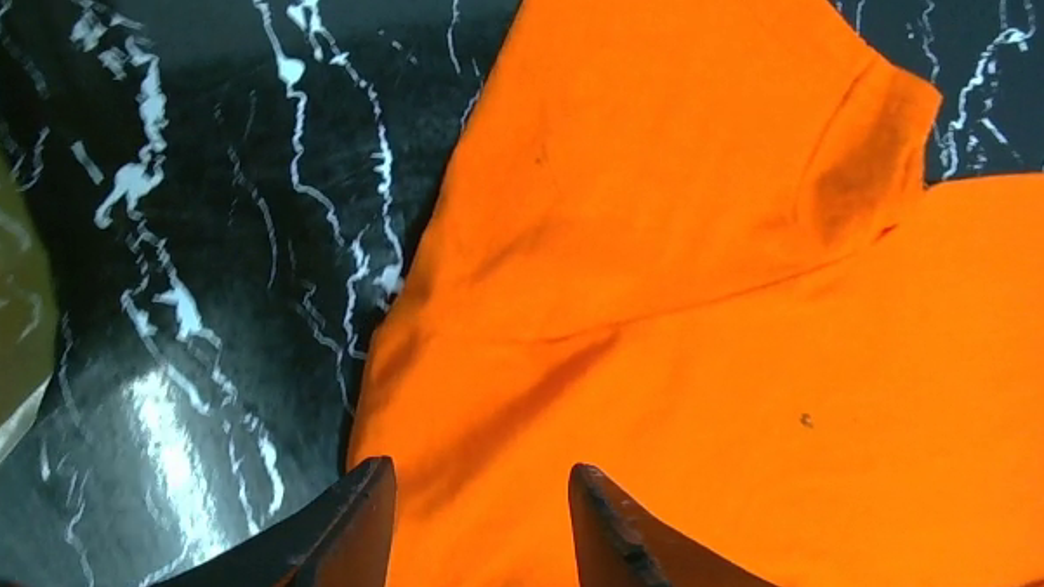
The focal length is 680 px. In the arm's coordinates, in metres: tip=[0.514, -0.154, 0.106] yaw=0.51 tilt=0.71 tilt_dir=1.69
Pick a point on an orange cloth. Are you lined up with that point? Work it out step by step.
Orange cloth: at (693, 282)
Going straight down, the gripper lands at: (407, 399)
Error right in the picture ≈ 0.111 m
Error up in the picture ≈ 0.038 m
Picture right, in the arm's axes = (cos(yaw), sin(yaw)) = (cos(0.51), sin(0.51)) = (0.873, 0.488)
Picture up, in the arm's axes = (-sin(yaw), cos(yaw)) = (-0.488, 0.873)
Move = error right × picture right + error up × picture up = 0.111 × (0.873, 0.488) + 0.038 × (-0.488, 0.873) = (0.078, 0.087) m
Goal = tip + move = (0.514, -0.154) + (0.078, 0.087) = (0.592, -0.067) m
Length of the move = √(0.078² + 0.087²) = 0.117 m
Lined up (within 0.02 m)? 0.117 ≥ 0.02, so no
